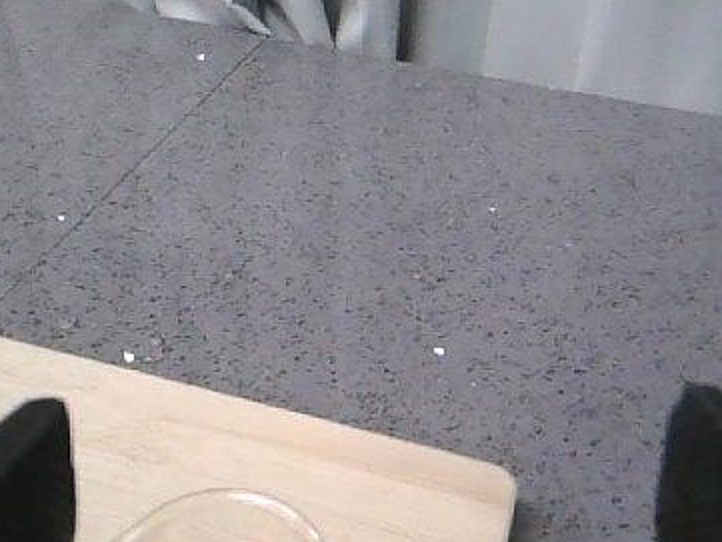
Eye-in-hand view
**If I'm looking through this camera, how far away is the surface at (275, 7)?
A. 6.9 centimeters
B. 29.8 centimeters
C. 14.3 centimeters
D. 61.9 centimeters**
D

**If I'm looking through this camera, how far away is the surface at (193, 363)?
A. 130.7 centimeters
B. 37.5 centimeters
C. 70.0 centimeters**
B

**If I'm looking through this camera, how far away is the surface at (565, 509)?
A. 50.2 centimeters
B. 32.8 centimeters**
B

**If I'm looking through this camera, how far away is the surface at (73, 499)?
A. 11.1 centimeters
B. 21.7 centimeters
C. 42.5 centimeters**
A

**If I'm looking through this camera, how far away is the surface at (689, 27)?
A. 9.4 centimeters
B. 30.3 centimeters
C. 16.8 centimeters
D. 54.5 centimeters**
D

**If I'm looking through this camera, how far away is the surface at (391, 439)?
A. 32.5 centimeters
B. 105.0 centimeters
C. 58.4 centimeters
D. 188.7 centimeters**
A

